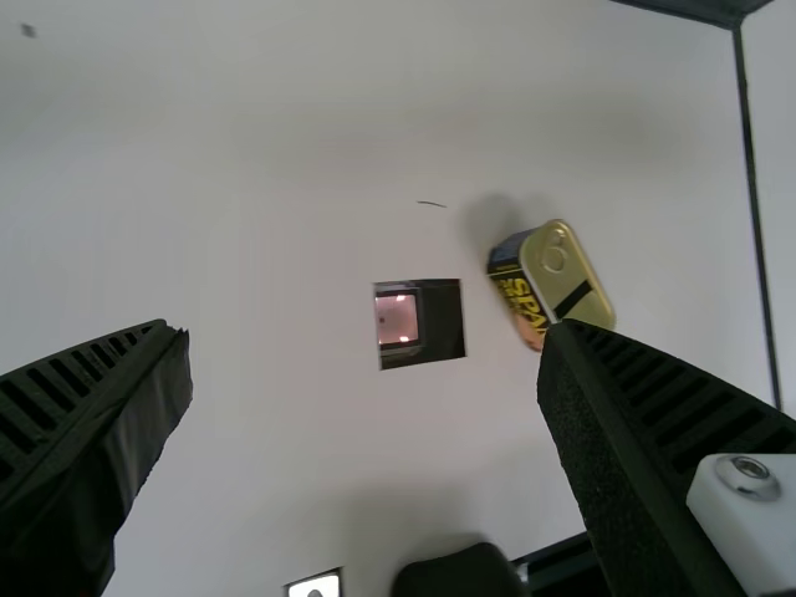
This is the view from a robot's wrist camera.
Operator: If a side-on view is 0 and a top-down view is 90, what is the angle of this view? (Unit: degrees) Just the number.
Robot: 65
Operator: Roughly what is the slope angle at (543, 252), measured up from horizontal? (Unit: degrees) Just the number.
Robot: 2
